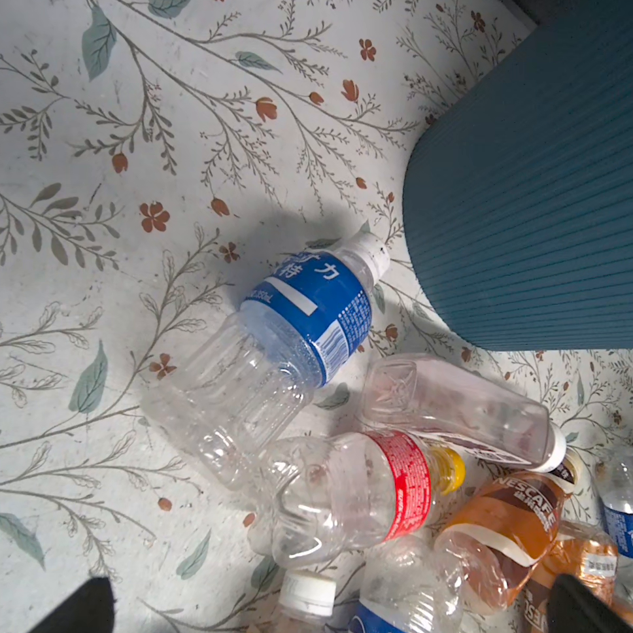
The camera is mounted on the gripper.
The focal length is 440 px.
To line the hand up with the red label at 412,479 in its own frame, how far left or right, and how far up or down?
right 5.1 centimeters / down 8.9 centimeters

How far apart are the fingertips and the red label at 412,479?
17.0 centimeters

